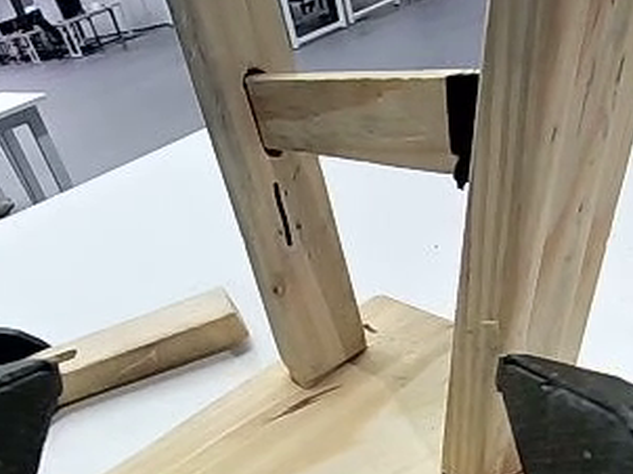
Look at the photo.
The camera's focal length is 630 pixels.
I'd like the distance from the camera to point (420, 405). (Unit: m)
~0.234 m

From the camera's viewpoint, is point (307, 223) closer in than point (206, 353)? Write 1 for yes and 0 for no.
1

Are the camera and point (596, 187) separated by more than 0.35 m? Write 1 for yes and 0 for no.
0

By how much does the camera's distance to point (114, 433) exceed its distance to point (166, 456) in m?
~0.074 m

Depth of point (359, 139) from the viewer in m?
~0.197 m

